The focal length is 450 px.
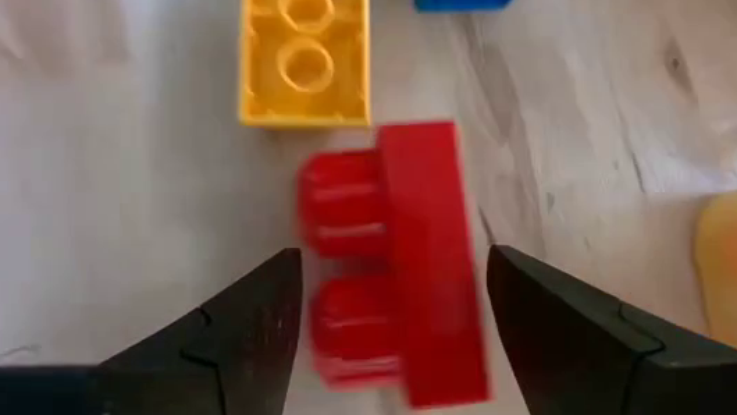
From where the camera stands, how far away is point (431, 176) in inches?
3.95

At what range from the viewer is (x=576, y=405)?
3.08 inches

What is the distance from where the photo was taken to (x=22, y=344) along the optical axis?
114mm

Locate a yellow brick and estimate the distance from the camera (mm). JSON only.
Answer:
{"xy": [306, 34], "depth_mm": 114}

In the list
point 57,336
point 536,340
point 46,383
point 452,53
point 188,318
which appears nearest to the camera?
point 46,383

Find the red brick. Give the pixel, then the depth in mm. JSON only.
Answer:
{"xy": [399, 261], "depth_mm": 98}

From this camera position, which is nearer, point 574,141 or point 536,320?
point 536,320

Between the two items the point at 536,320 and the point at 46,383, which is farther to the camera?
the point at 536,320

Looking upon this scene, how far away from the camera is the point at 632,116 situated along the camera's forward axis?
149 millimetres

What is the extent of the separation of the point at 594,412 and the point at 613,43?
0.415 ft

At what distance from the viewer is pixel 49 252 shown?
11.7 centimetres

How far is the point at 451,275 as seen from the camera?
0.319ft

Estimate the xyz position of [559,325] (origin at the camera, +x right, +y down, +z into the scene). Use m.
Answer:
(0.034, 0.021, 0.082)

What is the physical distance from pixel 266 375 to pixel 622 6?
6.39 inches

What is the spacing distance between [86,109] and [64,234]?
3.5 centimetres

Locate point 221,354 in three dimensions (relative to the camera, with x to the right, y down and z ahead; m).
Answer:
(-0.020, 0.020, 0.061)

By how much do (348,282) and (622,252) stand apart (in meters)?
0.091

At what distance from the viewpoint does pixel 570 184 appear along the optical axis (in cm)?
14.2

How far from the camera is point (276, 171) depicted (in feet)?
0.423
